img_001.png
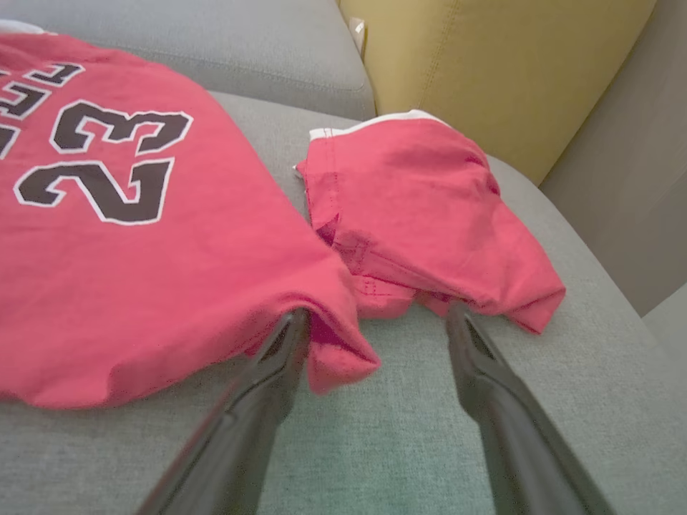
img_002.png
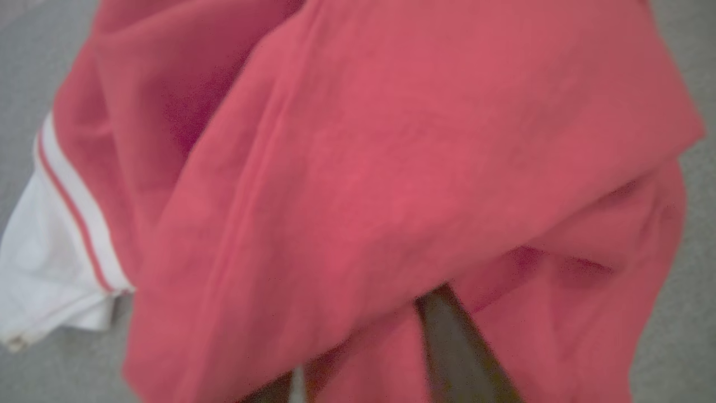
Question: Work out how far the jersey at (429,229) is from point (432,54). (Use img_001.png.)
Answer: 41.0 centimetres.

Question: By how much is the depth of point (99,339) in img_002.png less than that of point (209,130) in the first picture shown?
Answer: 11.5 centimetres.

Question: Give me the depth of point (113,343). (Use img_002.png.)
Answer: 10.9 centimetres.

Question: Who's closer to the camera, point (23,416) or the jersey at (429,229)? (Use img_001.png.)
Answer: Point (23,416).

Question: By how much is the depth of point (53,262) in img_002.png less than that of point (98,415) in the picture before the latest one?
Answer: 4.0 centimetres.

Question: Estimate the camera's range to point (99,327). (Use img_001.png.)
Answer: 15.1 centimetres.

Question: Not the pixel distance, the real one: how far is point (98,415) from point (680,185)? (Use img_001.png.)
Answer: 64.8 centimetres.

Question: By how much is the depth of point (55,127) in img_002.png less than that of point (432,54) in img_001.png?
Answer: 42.1 centimetres.

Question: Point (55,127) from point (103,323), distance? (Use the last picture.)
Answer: 7.6 centimetres.

